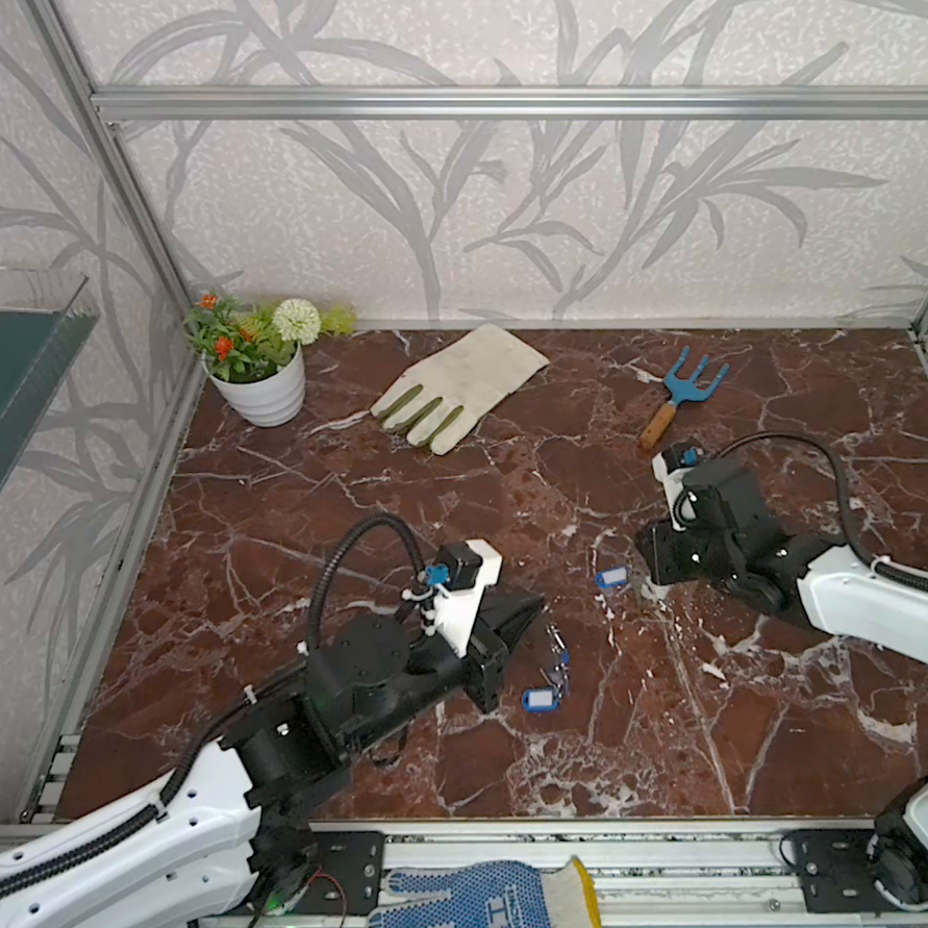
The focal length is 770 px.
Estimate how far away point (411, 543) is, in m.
0.613
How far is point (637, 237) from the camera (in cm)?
116.3
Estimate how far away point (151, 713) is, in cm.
85.5
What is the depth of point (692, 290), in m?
1.244
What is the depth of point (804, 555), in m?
0.655
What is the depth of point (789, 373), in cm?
118.7
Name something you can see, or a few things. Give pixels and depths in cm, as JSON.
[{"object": "white flower pot", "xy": [273, 399], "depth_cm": 105.8}, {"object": "blue dotted work glove", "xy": [519, 912], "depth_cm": 72.5}, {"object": "aluminium front rail", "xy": [683, 909], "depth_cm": 74.1}, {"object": "artificial green plant with flowers", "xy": [242, 344], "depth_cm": 100.8}, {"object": "cream green gardening glove", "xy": [440, 403], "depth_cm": 111.6}]
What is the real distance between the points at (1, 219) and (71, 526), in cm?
37.5
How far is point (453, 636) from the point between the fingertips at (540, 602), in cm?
10.3
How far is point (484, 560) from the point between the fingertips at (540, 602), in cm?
12.3
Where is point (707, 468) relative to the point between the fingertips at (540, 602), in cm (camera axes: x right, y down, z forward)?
16.4, -12.5, 2.5
